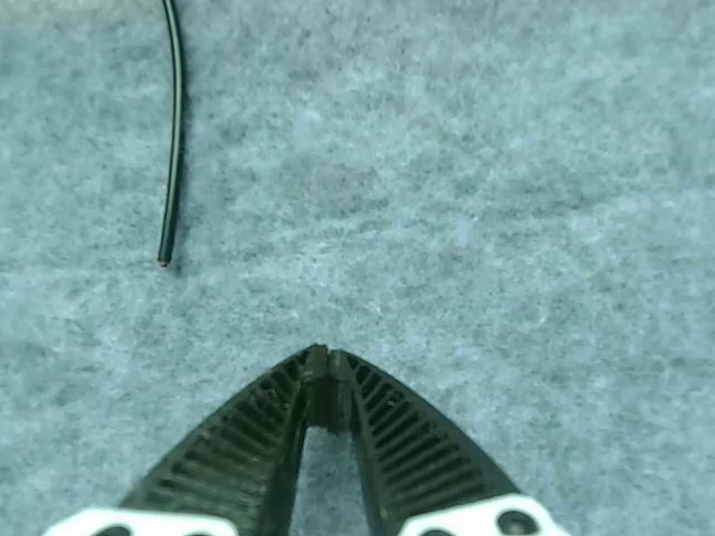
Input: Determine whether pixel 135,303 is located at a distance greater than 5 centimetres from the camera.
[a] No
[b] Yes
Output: b
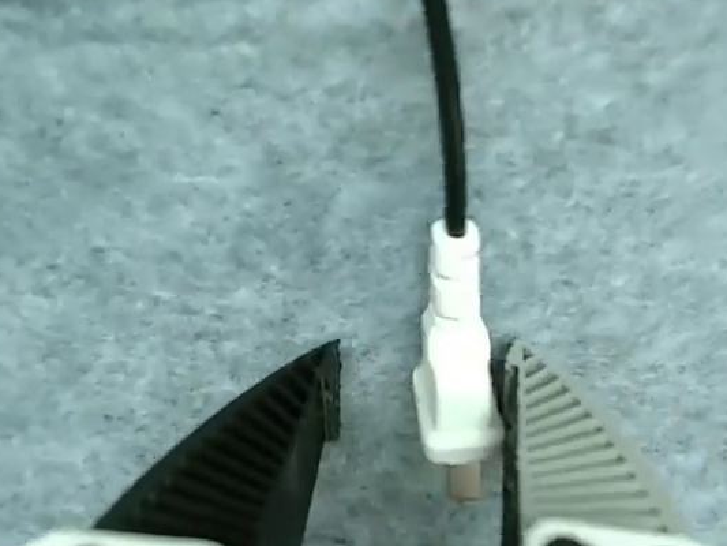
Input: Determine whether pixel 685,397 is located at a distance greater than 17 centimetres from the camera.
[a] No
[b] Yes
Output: a
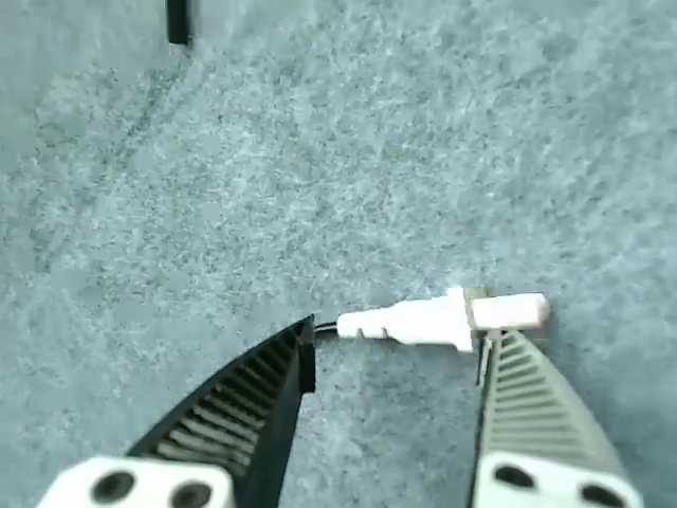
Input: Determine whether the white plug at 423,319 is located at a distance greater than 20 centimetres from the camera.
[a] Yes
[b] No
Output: b
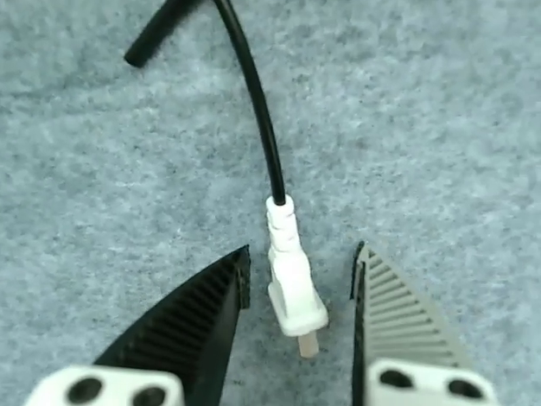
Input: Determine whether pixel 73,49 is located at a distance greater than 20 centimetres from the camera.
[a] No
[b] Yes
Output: a
